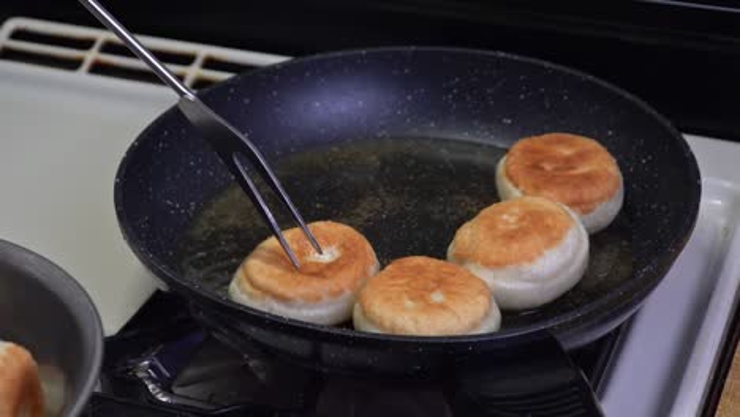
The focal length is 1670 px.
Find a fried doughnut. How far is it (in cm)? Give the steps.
Location: (313, 275)
Opposite edges: (230, 291), (377, 259)
Size in the image = √((377 - 230)² + (291 - 259)²) = 150 px
True size ≈ 7.2 cm
Depth = focal length · true size / size in the image = 1670 · 7.2 / 150 = 80.2 cm
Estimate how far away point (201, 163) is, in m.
0.918
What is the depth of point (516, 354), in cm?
73.5
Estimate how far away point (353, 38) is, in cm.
102.9
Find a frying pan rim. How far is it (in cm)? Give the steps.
Location: (546, 326)
Opposite edges: (114, 202), (693, 221)
Size in the image = √((693 - 114)² + (221 - 202)²) = 579 px
True size ≈ 26.5 cm
Depth = focal length · true size / size in the image = 1670 · 26.5 / 579 = 76.4 cm
